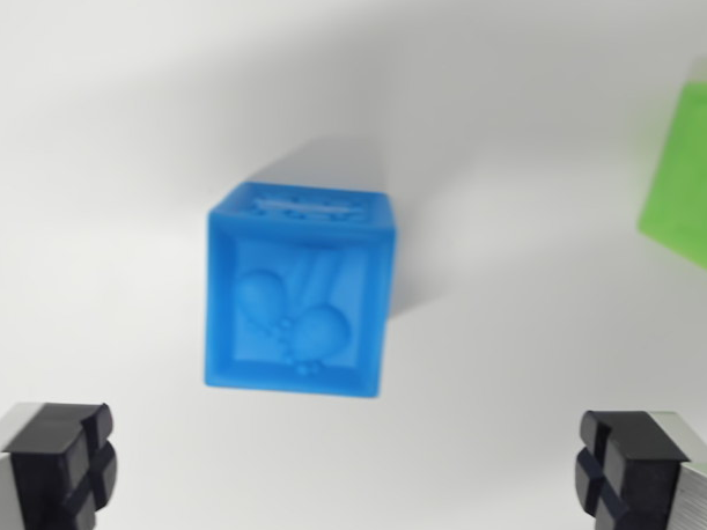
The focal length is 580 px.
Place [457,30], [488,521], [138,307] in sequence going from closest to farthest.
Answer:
[457,30], [138,307], [488,521]

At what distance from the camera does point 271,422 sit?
0.24 m

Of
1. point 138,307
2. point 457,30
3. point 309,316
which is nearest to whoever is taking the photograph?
point 309,316

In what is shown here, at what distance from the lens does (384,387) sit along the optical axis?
0.771 feet

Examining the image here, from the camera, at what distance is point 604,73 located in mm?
199

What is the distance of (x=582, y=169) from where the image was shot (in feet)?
0.68

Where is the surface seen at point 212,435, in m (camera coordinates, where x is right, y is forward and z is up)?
(-0.058, 0.243, -0.071)

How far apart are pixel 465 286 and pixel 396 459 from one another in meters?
0.08

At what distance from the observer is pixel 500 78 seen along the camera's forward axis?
0.20 metres

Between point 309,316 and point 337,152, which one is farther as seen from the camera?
point 337,152

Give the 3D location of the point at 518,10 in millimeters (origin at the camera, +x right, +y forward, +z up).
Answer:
(54, 193, 83)

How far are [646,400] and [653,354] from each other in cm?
2.0

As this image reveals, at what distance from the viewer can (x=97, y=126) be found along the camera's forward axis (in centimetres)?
20.7

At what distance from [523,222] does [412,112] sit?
0.187 ft

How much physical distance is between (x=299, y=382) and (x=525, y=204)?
10.4cm

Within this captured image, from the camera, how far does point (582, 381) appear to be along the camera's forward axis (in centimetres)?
23.3

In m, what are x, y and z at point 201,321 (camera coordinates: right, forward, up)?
(-0.059, 0.228, -0.022)

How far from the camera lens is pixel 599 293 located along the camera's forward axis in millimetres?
222

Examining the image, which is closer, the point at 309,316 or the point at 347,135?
the point at 309,316

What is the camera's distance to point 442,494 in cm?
25.0

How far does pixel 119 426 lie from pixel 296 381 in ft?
0.35

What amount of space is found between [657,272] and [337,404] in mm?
133

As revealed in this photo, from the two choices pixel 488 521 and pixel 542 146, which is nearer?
pixel 542 146
